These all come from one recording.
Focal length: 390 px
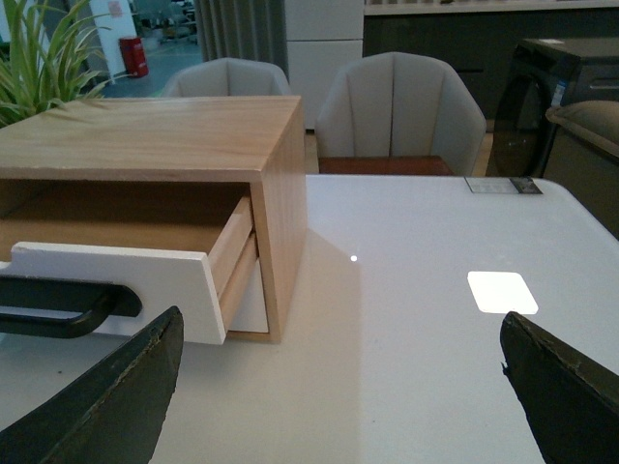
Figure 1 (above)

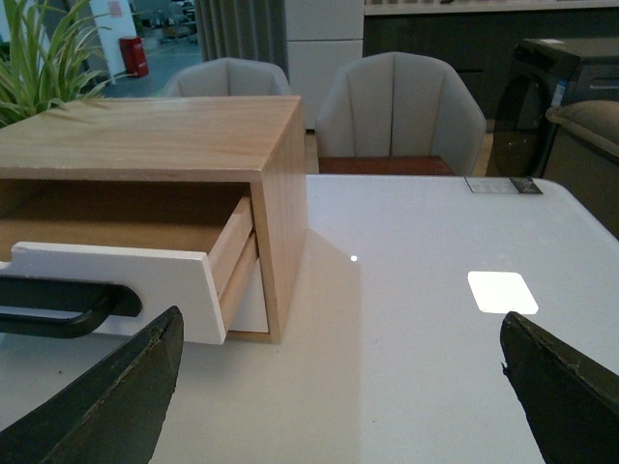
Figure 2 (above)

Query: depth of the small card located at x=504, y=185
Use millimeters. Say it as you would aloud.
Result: Eight hundred two millimetres.
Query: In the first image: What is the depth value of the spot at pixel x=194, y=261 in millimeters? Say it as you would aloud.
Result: Two hundred forty-three millimetres.
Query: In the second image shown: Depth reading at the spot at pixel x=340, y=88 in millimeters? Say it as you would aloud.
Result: One thousand one hundred sixty-four millimetres.
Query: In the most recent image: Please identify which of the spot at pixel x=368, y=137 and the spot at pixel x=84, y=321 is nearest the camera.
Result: The spot at pixel x=84, y=321.
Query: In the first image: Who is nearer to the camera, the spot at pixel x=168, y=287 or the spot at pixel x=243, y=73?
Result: The spot at pixel x=168, y=287.
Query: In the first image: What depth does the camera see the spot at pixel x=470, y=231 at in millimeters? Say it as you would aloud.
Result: Six hundred fifty-eight millimetres.
